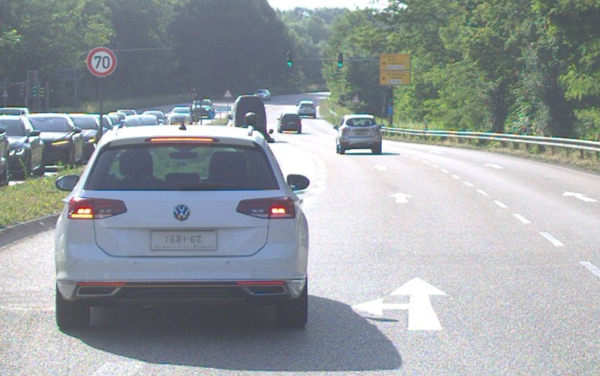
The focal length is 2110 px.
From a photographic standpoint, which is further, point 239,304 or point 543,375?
point 239,304

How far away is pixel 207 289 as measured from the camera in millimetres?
13560

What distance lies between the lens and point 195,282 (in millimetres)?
13497

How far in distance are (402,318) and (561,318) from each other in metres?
1.20

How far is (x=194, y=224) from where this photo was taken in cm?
1345

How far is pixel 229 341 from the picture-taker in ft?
46.5

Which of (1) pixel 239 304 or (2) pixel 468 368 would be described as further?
(1) pixel 239 304

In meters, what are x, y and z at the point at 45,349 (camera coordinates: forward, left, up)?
(13.82, 1.65, -1.04)

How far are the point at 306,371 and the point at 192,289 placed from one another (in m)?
1.26

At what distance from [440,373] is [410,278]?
7.06 metres

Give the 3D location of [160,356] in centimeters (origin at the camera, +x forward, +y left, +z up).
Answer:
(1330, 87, -105)

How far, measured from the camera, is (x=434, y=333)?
14934 mm

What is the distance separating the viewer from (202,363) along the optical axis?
1296 centimetres

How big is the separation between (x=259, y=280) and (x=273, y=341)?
2.54 ft

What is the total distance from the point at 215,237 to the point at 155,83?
29826mm

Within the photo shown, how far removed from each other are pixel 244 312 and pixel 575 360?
2238 mm

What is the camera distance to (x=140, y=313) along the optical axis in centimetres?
1386

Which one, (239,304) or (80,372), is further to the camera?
(239,304)

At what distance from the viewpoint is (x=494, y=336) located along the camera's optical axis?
574 inches

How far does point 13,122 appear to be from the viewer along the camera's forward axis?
41.2 meters

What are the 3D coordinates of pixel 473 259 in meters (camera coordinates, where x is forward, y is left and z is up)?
(22.29, -1.84, -0.76)
